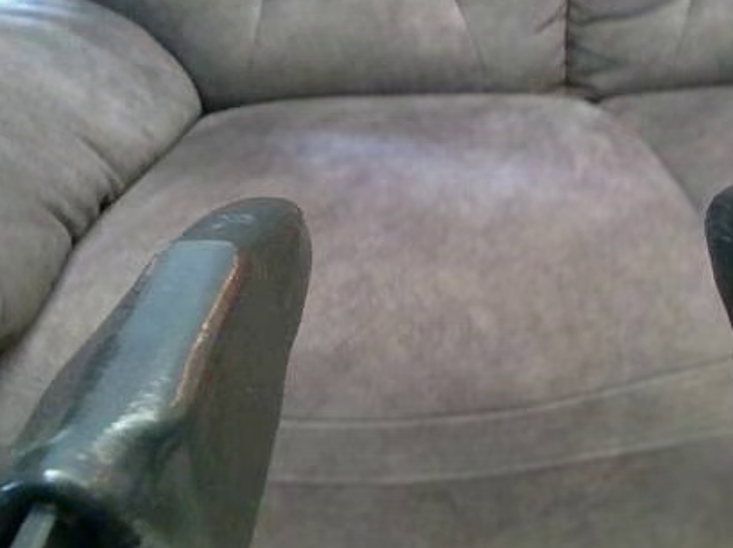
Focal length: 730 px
Comparing how far point [181, 172] and point [17, 282] are from the camera, the nearer is point [17, 282].
The z-distance from the camera to the sofa @ [431, 214] is 51.3 centimetres.
From where the picture was taken, point [353, 169] is about 57.5 centimetres away.
The estimated distance from the sofa @ [431, 214] to point [610, 171] is 16.8 centimetres.
The range from the camera to point [610, 171] is 57.1 centimetres.
